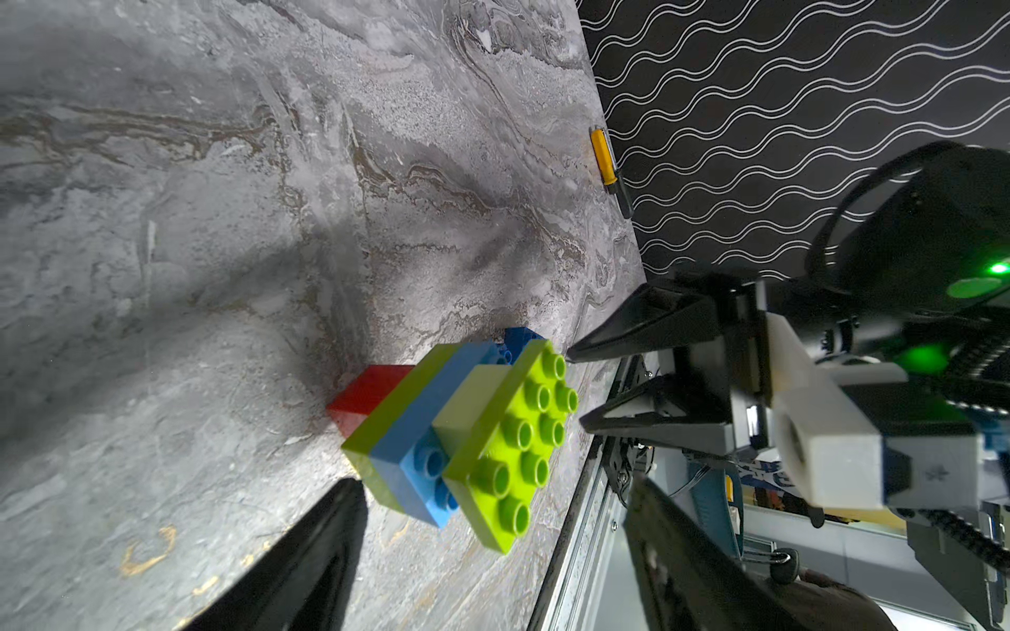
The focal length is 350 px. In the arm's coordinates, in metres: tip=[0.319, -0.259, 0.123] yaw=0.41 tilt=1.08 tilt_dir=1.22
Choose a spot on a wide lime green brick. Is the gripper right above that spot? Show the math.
Wide lime green brick: pixel (500, 432)
Going straight down, the gripper lands at: (467, 490)
Error right in the picture ≈ 0.011 m
Error up in the picture ≈ 0.014 m
Picture right, in the arm's axes = (cos(yaw), sin(yaw)) = (cos(0.41), sin(0.41)) = (0.917, 0.399)
Picture up, in the arm's axes = (-sin(yaw), cos(yaw)) = (-0.399, 0.917)
Move = error right × picture right + error up × picture up = 0.011 × (0.917, 0.399) + 0.014 × (-0.399, 0.917) = (0.005, 0.017) m
Goal = tip + move = (0.319, -0.259) + (0.005, 0.017) = (0.324, -0.242) m
Distance to move = √(0.005² + 0.017²) = 0.018 m
Lined up (within 0.02 m)? 0.018 < 0.02, so yes
